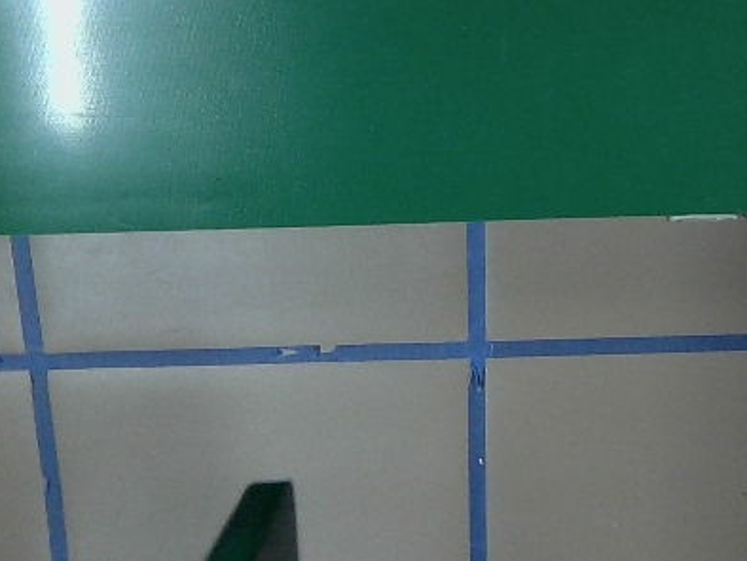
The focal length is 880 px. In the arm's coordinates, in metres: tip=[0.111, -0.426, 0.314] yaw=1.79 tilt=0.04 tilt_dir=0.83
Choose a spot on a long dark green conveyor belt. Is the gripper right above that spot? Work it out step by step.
Long dark green conveyor belt: at (330, 55)
Where the gripper would land: (508, 228)
Gap right in the image ≈ -0.077 m
Gap up in the image ≈ 0.081 m
Image right, in the arm's axes = (cos(yaw), sin(yaw)) = (cos(1.79), sin(1.79)) = (-0.217, 0.976)
Image up, in the arm's axes = (-sin(yaw), cos(yaw)) = (-0.976, -0.217)
Move = gap right × image right + gap up × image up = -0.077 × (-0.217, 0.976) + 0.081 × (-0.976, -0.217) = (-0.062, -0.093) m
Target = tip + move = (0.111, -0.426) + (-0.062, -0.093) = (0.049, -0.519) m
Length of the move = √((-0.062)² + (-0.093)²) = 0.112 m
Lined up (within 0.02 m)? 0.112 ≥ 0.02, so no
